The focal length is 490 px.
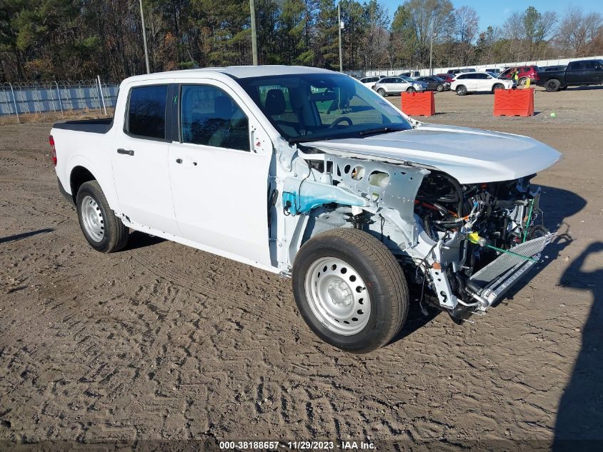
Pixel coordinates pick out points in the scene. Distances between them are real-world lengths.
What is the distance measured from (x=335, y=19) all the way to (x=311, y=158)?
8065 cm

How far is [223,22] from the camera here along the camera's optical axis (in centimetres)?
6109

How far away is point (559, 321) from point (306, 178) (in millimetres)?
2388

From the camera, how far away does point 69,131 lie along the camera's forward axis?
6014mm

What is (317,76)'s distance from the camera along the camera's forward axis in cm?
496

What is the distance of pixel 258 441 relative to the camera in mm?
2875

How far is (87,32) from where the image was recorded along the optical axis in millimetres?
54327

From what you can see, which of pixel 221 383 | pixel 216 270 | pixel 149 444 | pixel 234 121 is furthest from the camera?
pixel 216 270

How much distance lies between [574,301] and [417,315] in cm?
141

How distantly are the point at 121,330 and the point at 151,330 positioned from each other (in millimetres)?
261

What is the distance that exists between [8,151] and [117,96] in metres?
12.8

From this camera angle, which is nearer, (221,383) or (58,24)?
(221,383)

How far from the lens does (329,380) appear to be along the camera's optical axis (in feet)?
11.2

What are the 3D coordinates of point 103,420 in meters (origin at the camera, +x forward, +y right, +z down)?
(3.09, -1.25, 1.23)

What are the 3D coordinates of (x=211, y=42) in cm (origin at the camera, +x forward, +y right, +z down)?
(5959, -1092, -2236)

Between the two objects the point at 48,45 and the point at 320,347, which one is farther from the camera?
the point at 48,45

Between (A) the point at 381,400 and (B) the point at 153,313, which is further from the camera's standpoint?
(B) the point at 153,313

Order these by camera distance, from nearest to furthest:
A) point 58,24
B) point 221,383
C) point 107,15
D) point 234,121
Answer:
point 221,383 < point 234,121 < point 58,24 < point 107,15

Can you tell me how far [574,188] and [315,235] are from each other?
6.25 metres

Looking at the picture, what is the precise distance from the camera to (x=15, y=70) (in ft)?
159

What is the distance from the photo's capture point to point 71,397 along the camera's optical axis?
333cm

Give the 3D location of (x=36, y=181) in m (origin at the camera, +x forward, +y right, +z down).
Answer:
(10.68, -5.79, -0.97)

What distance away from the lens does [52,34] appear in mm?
48514
